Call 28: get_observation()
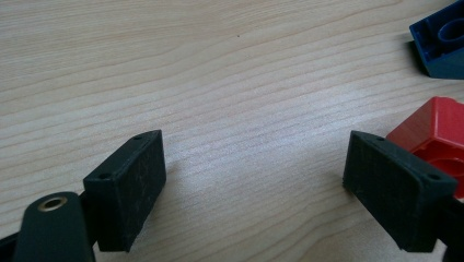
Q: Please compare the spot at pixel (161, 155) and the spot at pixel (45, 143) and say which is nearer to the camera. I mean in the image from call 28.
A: The spot at pixel (161, 155) is nearer the lens.
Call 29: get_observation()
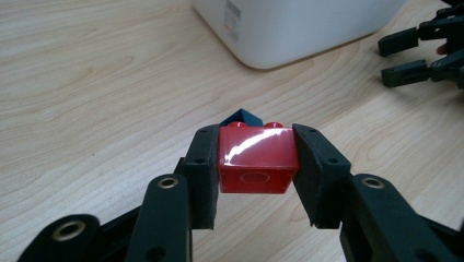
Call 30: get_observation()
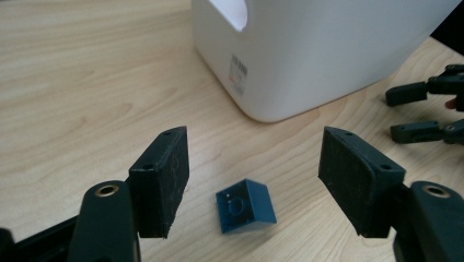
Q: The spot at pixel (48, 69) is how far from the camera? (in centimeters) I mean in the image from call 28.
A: 13.3 centimeters.
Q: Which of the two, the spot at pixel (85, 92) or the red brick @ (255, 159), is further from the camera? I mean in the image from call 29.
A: The spot at pixel (85, 92) is farther.
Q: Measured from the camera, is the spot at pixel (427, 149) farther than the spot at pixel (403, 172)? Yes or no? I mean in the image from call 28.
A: yes
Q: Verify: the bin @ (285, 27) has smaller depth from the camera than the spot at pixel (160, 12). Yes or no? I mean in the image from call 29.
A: yes
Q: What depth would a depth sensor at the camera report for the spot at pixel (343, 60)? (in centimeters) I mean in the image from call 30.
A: 20.2 centimeters, roughly.
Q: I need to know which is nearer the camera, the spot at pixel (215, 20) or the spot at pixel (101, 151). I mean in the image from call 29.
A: It looks like the spot at pixel (101, 151) is nearer.
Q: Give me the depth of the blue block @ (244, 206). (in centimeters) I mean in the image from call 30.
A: 17.2 centimeters from the camera.
